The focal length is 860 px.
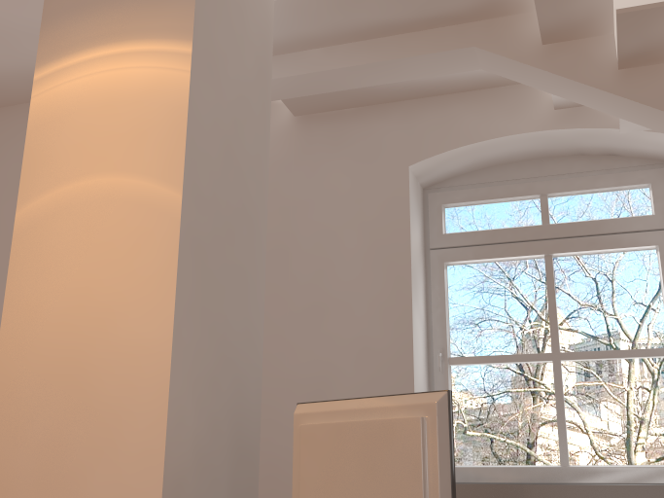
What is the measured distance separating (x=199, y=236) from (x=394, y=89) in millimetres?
2123

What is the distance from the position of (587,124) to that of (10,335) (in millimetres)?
2959

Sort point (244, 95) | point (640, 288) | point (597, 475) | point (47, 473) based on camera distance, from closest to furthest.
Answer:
point (47, 473) < point (244, 95) < point (597, 475) < point (640, 288)

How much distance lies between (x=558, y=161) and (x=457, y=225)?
1.97m

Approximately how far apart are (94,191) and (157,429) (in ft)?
2.70

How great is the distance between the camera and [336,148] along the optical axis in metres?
4.75

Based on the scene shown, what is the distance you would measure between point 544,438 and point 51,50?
435 centimetres

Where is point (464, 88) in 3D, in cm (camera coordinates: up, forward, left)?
(85, 458, -70)

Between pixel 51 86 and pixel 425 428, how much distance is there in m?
1.77

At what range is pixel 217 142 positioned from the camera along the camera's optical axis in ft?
9.76

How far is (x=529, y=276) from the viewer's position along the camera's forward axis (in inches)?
250

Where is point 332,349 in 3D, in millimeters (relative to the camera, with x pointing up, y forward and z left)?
(-513, 4427, 1)

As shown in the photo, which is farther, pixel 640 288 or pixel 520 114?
pixel 640 288

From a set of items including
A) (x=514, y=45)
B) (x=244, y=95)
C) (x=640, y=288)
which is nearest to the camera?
(x=244, y=95)

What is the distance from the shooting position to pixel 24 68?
5.13 meters

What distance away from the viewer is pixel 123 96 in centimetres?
287

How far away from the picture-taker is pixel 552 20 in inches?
143

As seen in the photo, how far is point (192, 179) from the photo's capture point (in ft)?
9.06

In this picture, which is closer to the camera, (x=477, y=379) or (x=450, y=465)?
(x=450, y=465)

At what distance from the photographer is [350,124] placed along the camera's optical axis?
4.77 m

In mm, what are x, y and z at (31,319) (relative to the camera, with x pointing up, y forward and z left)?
(-225, 2729, 960)

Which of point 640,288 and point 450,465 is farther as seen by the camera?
point 640,288

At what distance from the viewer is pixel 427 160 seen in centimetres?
459
